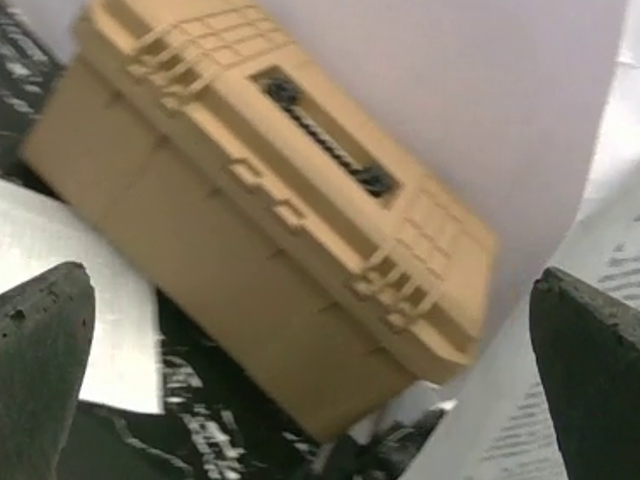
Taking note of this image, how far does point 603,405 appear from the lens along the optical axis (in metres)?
0.11

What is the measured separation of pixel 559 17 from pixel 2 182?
0.55 metres

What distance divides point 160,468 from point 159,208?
0.22m

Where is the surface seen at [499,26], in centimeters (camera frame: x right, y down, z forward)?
(18.2, -21.7, 73.2)

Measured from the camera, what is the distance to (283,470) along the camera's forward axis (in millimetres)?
680

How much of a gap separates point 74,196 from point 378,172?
0.950ft

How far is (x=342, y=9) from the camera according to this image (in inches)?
30.64

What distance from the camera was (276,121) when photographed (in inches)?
24.47

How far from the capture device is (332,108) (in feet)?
2.37

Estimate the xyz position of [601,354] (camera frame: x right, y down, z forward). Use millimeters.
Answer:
(42, 17, 111)

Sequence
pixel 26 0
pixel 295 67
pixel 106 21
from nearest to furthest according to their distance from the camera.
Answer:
pixel 106 21, pixel 295 67, pixel 26 0

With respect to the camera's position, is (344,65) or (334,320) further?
(344,65)

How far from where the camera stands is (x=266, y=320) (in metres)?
0.68

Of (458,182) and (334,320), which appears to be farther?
(458,182)

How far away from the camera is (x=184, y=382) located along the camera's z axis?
66.5 centimetres

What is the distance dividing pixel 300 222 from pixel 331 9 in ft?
0.97

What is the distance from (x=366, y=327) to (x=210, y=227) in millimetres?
163

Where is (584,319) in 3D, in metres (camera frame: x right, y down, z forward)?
(0.042, 0.013, 0.119)

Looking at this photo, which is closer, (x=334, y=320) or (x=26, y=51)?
(x=334, y=320)

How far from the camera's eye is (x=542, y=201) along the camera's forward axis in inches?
30.92

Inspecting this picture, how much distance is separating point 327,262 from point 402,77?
272 millimetres

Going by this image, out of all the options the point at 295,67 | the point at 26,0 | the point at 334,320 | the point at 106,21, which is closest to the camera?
the point at 106,21

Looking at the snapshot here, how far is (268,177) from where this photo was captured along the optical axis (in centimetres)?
61.0
